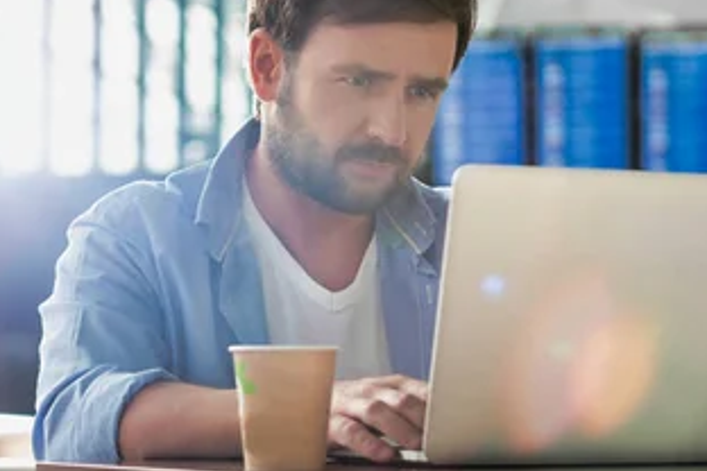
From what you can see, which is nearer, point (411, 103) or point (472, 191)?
point (472, 191)

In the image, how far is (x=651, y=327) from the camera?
147cm

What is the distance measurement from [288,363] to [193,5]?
70.9 ft

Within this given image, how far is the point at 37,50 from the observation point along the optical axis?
1766cm

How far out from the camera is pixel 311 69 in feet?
6.56

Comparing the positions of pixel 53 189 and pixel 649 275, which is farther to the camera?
pixel 53 189

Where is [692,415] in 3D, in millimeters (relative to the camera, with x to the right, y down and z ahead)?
(277, 148, 1528)

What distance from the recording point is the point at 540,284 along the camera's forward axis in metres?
1.41

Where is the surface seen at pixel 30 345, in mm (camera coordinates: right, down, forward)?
(-764, 260, 4350)

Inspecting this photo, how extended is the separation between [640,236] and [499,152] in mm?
3210

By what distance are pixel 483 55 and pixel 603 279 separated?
3215 millimetres

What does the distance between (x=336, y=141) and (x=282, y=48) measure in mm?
163

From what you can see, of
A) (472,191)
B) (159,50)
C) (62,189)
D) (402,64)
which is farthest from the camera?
(159,50)

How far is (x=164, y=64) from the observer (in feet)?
70.7

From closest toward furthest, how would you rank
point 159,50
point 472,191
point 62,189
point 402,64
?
point 472,191, point 402,64, point 62,189, point 159,50

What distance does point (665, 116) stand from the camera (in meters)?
4.51

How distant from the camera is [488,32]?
15.2 feet

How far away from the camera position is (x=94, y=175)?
14.1 ft

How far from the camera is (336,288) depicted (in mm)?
2005

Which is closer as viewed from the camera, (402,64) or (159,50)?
(402,64)

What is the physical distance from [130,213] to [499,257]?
2.19 ft

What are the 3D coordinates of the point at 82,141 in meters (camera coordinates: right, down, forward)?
(-2.70, -0.94, 18.34)

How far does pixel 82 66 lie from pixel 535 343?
1748 cm
